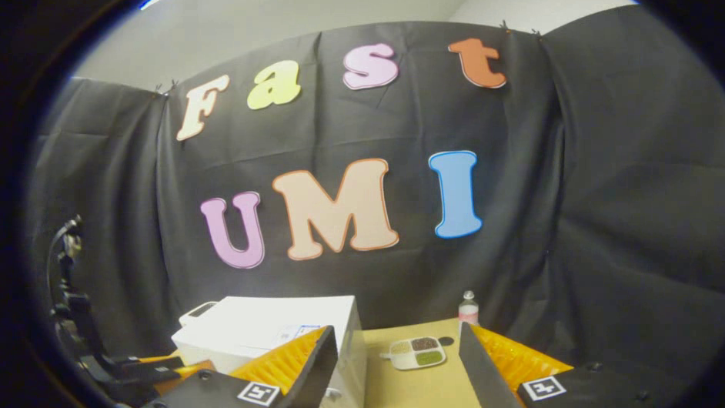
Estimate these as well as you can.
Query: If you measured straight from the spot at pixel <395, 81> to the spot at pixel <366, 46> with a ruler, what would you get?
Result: The vector from the spot at pixel <395, 81> to the spot at pixel <366, 46> has a length of 220 mm.
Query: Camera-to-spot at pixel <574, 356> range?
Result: The spot at pixel <574, 356> sits 489 mm from the camera.
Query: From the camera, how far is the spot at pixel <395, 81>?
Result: The depth of the spot at pixel <395, 81> is 725 mm.
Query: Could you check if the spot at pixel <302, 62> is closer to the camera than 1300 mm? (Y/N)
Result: Y
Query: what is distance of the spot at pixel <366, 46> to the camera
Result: The spot at pixel <366, 46> sits 732 mm from the camera.
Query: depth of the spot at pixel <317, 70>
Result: From where the picture was taken, the spot at pixel <317, 70> is about 746 mm away.
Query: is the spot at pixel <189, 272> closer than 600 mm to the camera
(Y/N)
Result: N
